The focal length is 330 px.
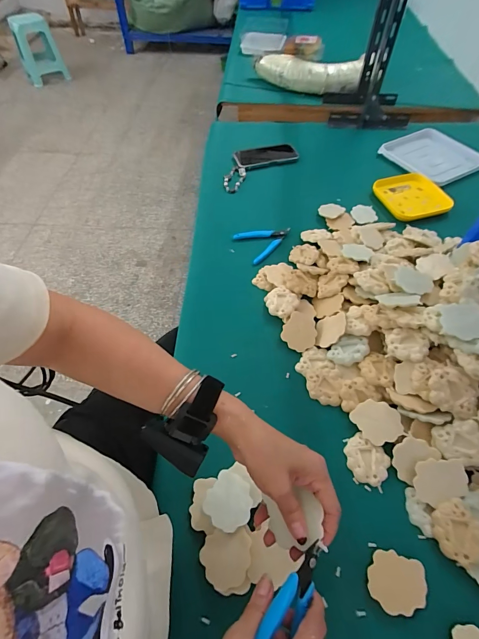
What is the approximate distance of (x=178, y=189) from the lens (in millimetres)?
1977

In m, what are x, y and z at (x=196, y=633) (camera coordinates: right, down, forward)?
(-0.043, 0.320, 0.333)

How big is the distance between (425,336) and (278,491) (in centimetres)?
33.0

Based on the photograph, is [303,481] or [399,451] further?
[399,451]

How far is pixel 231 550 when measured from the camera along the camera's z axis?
380mm

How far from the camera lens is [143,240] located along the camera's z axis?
1.767 m

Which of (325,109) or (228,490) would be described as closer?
(228,490)

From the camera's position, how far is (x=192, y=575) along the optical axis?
1.221 feet

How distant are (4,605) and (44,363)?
21.5cm

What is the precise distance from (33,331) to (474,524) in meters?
0.519

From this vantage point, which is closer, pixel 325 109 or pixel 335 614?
pixel 335 614

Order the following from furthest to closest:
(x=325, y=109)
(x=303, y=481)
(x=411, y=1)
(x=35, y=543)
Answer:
(x=411, y=1) → (x=325, y=109) → (x=303, y=481) → (x=35, y=543)

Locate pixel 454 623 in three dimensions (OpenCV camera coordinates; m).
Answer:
(0.233, 0.330, 0.355)

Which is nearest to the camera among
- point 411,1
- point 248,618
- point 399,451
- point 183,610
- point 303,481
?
point 248,618

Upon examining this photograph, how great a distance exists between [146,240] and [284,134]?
104.5cm

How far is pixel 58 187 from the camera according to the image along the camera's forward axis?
2009mm

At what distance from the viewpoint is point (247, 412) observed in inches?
12.11

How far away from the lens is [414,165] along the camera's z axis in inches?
34.04

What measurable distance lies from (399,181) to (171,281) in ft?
3.569

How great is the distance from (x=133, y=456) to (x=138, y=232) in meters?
1.549

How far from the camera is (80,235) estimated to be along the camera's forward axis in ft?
5.821

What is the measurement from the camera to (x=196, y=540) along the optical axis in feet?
1.297

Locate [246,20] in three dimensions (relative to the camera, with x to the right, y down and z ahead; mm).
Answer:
(32, -1400, 1530)
